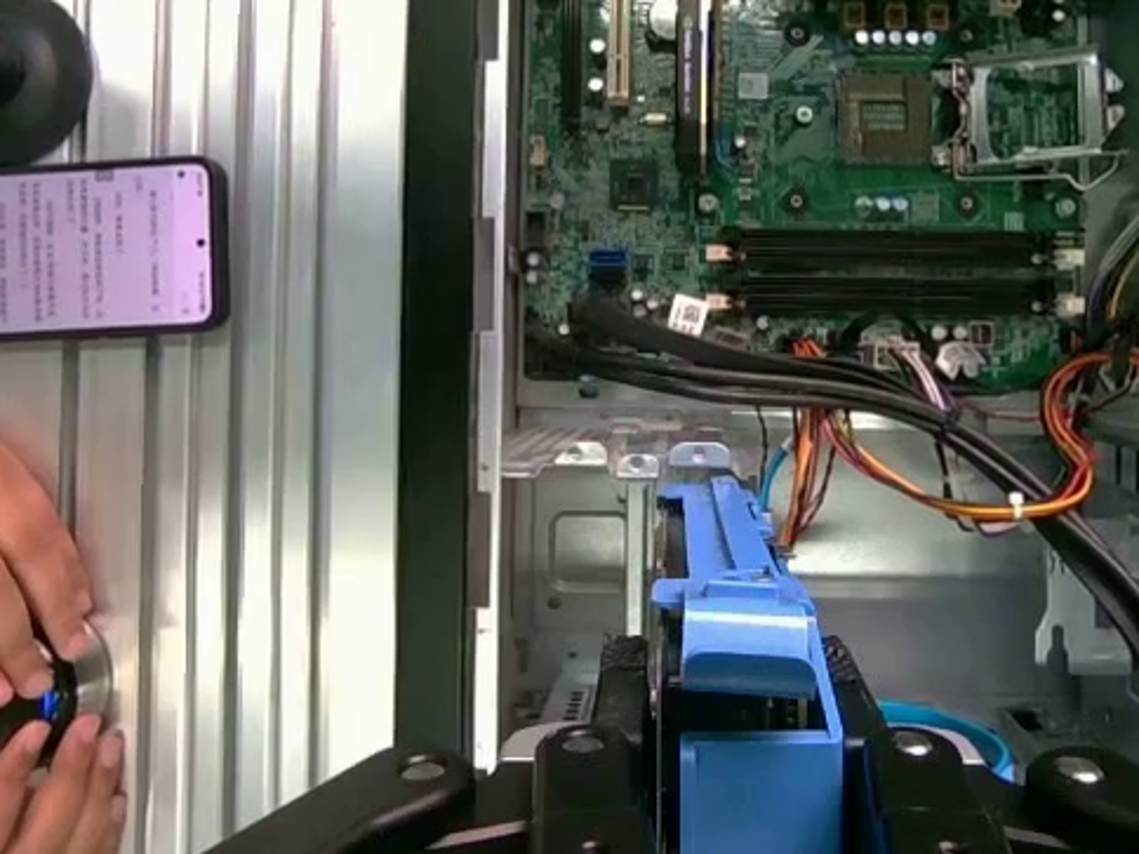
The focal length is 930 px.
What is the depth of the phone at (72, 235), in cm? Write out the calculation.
Physical span ≈ 7.8 cm
Edge pixels: (70, 165), (77, 336)
Apparent span = sqrt((77 - 70)^2 + (336 - 165)^2) = 171 px
Distance = focal length * physical span / apparent span = 930 * 7.8 / 171 = 42.4 cm
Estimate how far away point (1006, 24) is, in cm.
41.0
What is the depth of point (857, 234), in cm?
40.2
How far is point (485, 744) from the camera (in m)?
0.255
